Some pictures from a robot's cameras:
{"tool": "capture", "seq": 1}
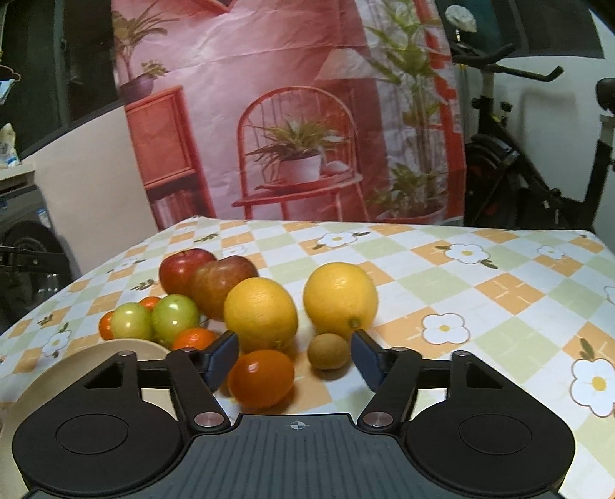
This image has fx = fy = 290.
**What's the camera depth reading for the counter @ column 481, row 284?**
23.6 centimetres

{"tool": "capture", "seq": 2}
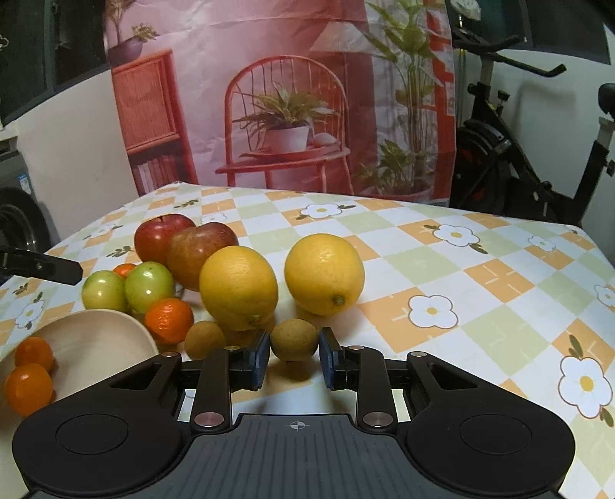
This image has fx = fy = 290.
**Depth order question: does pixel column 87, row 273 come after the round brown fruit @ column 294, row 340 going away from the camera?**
yes

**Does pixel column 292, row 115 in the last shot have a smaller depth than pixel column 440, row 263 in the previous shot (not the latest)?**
no

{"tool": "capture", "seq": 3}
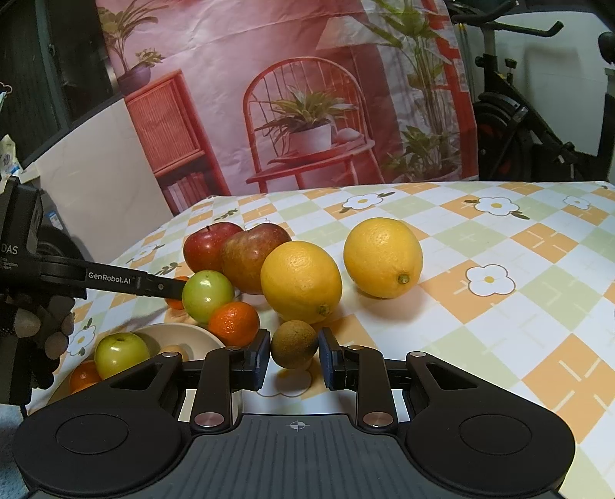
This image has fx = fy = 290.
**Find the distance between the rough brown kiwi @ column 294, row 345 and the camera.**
13.5 centimetres

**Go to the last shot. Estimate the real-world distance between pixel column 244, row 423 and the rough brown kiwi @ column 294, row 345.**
7.8 centimetres

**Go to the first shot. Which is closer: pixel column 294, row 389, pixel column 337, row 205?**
pixel column 294, row 389

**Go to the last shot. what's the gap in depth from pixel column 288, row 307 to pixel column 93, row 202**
88.4 centimetres

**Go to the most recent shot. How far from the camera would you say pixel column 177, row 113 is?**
74.8 centimetres

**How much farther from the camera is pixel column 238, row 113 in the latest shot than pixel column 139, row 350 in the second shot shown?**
61.9 centimetres

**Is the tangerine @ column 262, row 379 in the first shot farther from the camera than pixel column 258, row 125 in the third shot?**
no

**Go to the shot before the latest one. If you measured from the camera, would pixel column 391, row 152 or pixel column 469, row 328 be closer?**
pixel column 469, row 328

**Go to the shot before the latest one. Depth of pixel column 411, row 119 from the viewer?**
92.5 centimetres

